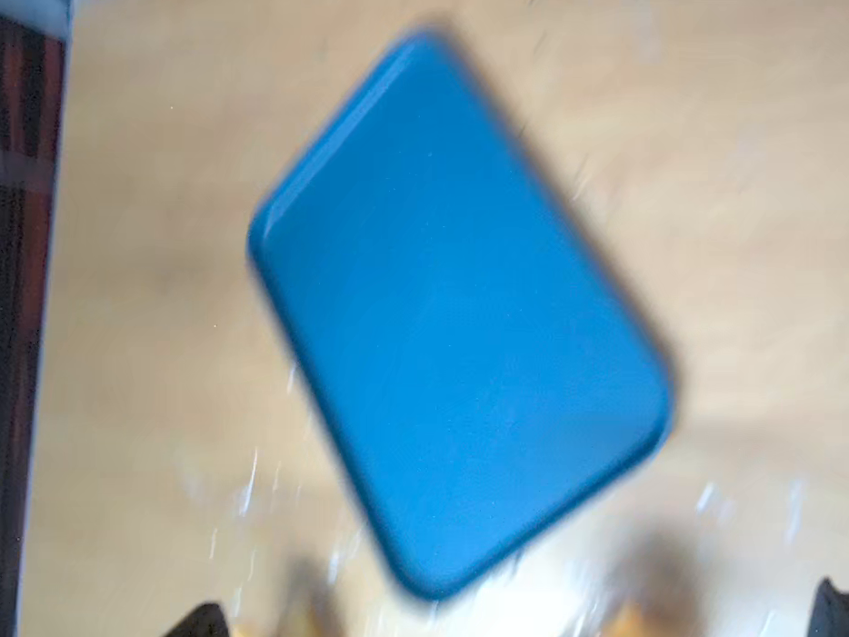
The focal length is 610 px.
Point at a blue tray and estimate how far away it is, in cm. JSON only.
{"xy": [483, 371], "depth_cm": 37.7}
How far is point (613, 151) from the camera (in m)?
0.349
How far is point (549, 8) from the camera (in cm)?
37.5
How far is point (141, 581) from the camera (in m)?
0.526
